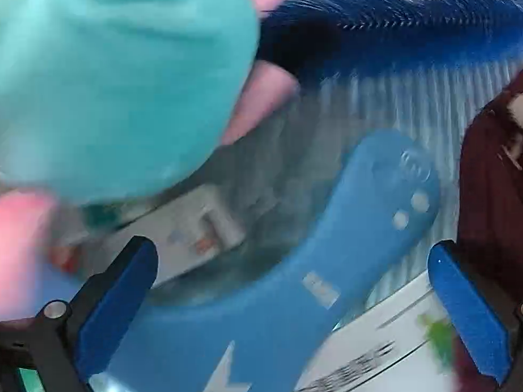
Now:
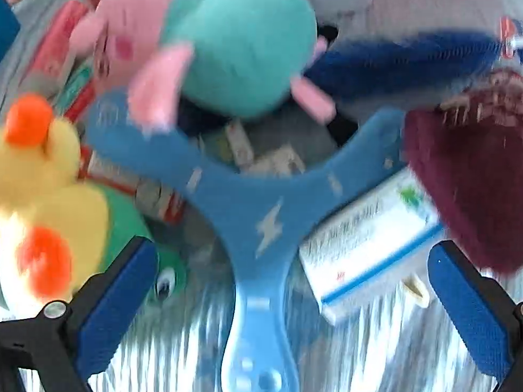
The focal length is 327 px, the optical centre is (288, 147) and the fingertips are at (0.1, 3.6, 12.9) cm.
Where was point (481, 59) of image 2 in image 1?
[521, 36]
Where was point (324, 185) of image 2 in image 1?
[300, 290]
